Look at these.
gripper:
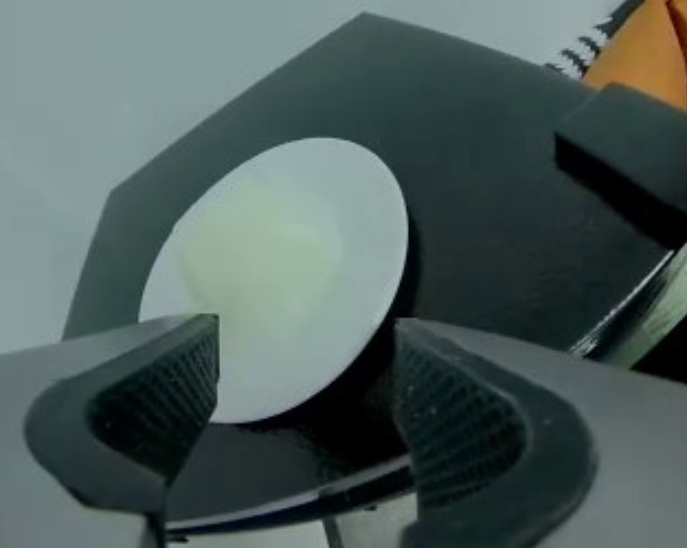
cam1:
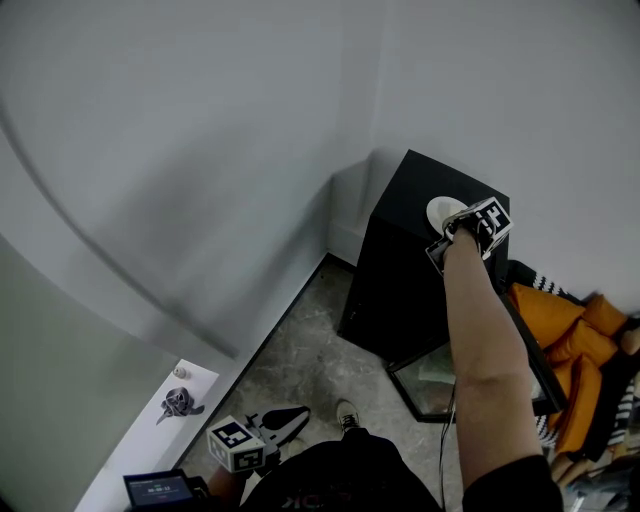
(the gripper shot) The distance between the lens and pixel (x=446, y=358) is eight centimetres.
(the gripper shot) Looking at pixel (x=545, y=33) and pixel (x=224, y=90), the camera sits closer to pixel (x=224, y=90).
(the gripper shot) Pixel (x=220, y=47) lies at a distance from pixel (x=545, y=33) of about fifty-seven centimetres.
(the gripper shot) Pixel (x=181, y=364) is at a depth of eight centimetres.
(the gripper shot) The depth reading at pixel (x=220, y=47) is thirty-five centimetres.
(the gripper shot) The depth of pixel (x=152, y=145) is forty centimetres.
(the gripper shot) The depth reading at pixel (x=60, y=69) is twenty-nine centimetres.
